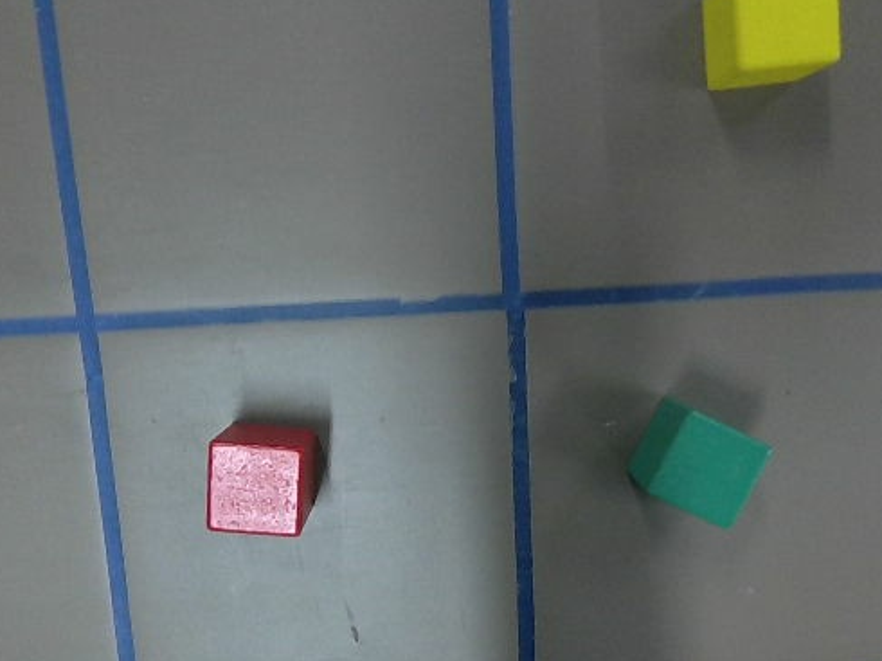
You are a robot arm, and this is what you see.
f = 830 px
**Question:** How wide is the green block at (697, 463) where the fingers would close on it? Tell me briefly.
**Answer:** Roughly 6.2 cm.

**Question:** What's the distance from my viewpoint to the red block at (265, 467)? Tell me briefly.
**Answer:** 44.0 cm from the camera.

